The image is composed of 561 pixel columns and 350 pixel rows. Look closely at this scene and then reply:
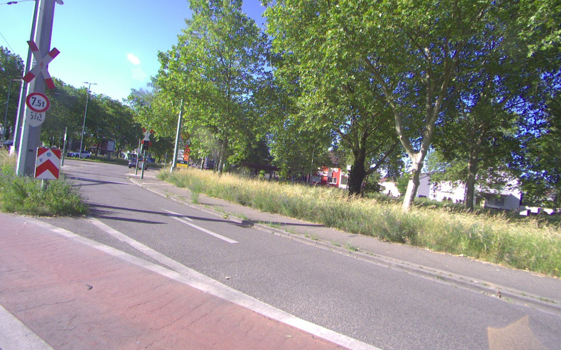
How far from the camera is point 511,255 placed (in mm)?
7234

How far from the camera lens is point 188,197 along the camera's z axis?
15.1 metres

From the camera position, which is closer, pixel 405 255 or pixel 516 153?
pixel 405 255

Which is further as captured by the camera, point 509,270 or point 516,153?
point 516,153

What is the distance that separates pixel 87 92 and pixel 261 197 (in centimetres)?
8486

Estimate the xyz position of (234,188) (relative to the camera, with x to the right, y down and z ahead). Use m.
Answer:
(-2.41, 0.69, 15.89)

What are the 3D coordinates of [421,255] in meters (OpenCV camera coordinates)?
(3.58, 1.98, 7.78)

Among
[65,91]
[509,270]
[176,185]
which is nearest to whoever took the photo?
[509,270]

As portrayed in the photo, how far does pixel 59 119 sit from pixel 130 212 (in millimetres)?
72261

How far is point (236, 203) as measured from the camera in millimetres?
14476

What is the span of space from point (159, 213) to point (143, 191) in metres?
7.71

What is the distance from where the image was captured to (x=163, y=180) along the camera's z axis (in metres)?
24.8

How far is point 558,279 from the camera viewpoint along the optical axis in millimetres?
6711

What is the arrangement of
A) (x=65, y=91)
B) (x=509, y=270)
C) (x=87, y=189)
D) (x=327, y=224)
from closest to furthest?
(x=509, y=270) < (x=327, y=224) < (x=87, y=189) < (x=65, y=91)

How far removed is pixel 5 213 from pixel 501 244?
1227 cm

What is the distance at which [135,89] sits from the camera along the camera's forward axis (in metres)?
48.4

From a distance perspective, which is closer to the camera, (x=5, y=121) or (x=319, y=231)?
(x=319, y=231)

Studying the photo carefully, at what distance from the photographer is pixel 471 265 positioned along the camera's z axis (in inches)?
282

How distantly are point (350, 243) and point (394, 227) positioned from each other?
7.79 feet

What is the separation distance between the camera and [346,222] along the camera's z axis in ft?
33.5

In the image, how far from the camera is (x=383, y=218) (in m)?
10.3

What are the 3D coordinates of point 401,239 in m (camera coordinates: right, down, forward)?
(3.53, 1.82, 8.93)

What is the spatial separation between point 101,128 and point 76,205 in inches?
3223
